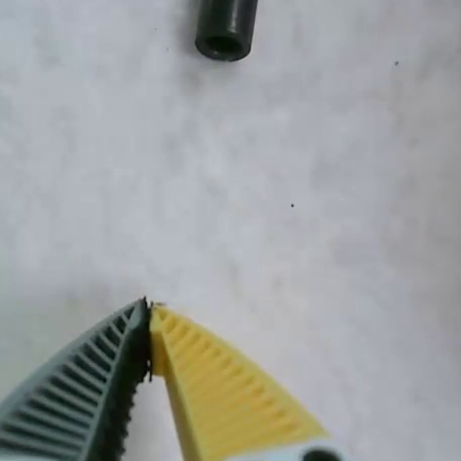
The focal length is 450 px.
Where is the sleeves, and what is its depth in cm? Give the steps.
Pixel: (226, 26)
Edge pixels: (197, 20), (254, 28)
Size in the image = sqrt((254 - 197)**2 + (28 - 20)**2) = 58 px
Real size ~ 1.9 cm
Distance = focal length * real size / size in the image = 450 * 1.9 / 58 = 14.7 cm
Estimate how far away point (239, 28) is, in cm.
14.7
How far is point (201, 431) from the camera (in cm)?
8.7
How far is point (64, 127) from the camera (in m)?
0.161
